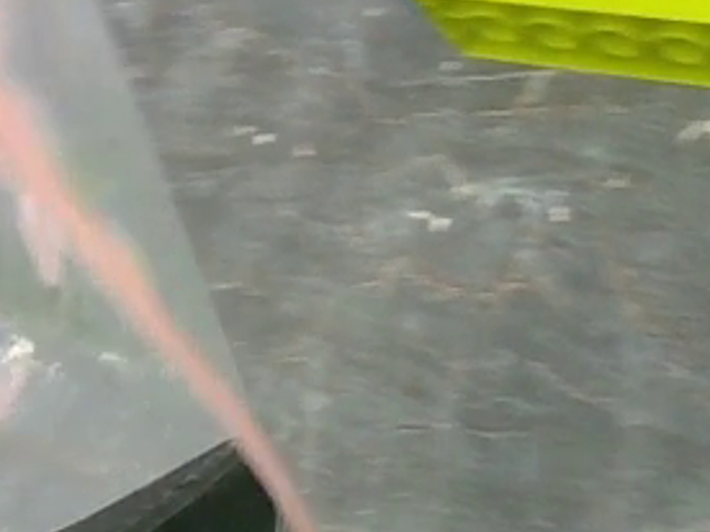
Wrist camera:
What's the length of the vector from the surface at 497,291 to the surface at 436,160?
1) 1.6 in
2) 0.3 in
3) 0.7 in
4) 0.2 in
-> 1
What's the length of the vector from the surface at 438,289 to the surface at 646,206?
1) 2.1 in
2) 1.1 in
-> 1
What's the length of the vector from the surface at 402,181 to the surface at 96,80?
1) 4.3 in
2) 12.5 in
3) 7.3 in
4) 2.5 in
-> 1
